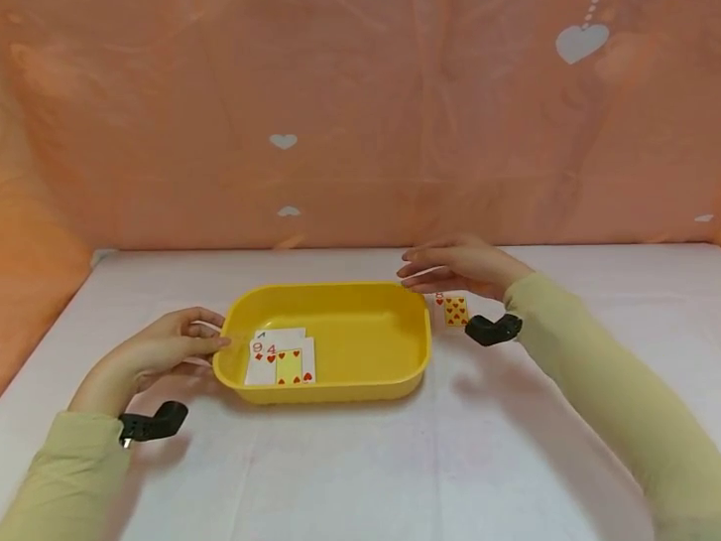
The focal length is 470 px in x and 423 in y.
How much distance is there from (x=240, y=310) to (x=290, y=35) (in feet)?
1.165

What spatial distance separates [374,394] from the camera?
0.567m

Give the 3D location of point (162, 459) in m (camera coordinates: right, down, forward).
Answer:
(-0.206, 0.220, 0.544)

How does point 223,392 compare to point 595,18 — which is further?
point 223,392

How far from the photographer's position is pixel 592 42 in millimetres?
458

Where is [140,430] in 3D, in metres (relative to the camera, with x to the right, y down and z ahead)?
(-0.201, 0.163, 0.477)

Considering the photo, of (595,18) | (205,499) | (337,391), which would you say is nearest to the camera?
(595,18)

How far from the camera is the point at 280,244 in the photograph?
2.518 ft

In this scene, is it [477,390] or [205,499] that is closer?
[205,499]

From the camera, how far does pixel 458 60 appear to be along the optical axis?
0.463m

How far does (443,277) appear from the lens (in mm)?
556

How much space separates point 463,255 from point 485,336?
97 mm

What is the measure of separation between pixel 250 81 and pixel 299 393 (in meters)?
0.391

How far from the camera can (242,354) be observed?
0.623 metres

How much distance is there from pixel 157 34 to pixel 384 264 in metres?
0.490

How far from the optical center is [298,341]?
63.4 centimetres

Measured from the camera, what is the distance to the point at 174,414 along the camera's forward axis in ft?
1.635

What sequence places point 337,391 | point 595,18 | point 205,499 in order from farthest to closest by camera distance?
point 337,391 → point 205,499 → point 595,18

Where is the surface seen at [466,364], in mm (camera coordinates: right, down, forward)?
(137, 134, 604)

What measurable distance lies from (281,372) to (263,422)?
0.068 meters

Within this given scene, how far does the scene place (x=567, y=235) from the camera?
0.724 m

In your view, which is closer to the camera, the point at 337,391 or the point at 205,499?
the point at 205,499

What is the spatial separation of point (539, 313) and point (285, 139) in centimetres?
36.1
